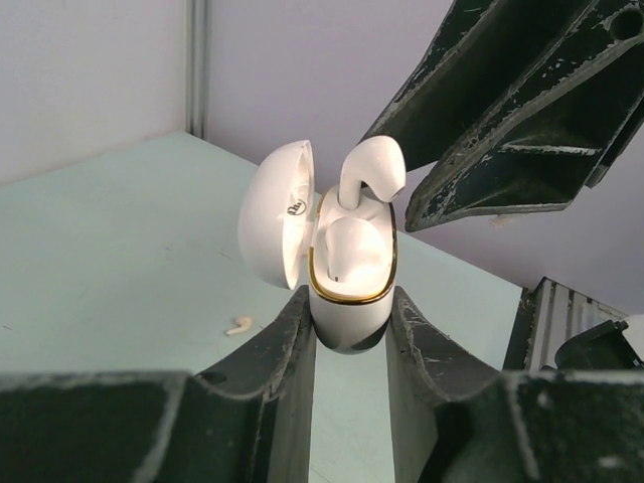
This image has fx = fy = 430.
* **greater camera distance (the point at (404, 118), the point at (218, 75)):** point at (218, 75)
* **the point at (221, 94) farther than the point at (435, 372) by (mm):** 778
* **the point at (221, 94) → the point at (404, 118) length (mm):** 793
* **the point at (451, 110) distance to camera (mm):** 142
